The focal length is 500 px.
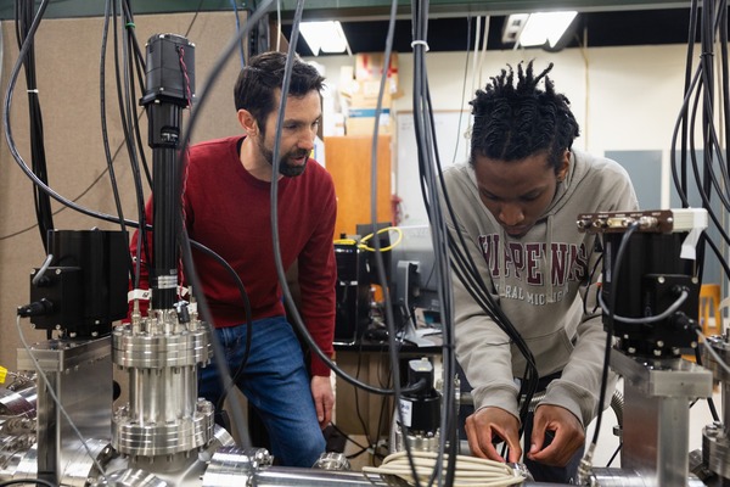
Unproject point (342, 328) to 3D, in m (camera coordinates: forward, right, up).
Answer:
(2.07, -0.09, -0.35)

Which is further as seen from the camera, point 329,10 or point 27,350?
point 329,10

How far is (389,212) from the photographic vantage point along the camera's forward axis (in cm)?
436

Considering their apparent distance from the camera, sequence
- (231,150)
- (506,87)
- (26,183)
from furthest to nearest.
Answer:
1. (26,183)
2. (231,150)
3. (506,87)

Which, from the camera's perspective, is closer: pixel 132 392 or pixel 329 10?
pixel 132 392

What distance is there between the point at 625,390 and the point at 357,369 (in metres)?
1.76

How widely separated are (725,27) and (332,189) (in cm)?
118

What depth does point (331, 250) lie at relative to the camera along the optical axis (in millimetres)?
1763

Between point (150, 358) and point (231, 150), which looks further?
point (231, 150)

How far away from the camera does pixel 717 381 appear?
1.82 ft

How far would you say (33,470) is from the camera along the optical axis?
0.61 m

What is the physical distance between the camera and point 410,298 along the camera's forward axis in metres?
2.17

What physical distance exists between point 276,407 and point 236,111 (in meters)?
1.03

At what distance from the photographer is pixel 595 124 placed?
4.93 m

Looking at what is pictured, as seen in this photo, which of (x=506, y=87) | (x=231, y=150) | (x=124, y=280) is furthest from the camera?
(x=231, y=150)

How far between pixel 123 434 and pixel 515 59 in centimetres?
503

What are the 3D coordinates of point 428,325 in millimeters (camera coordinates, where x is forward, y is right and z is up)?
(2428, 309, -397)

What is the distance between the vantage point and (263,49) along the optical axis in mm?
1768

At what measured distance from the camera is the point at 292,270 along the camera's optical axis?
1.91 metres

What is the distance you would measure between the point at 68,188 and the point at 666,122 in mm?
5066

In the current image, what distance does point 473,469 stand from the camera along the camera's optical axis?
0.53 meters

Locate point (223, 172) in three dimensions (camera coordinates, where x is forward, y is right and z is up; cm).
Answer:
(157, -44, 22)

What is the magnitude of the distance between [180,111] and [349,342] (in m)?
1.49
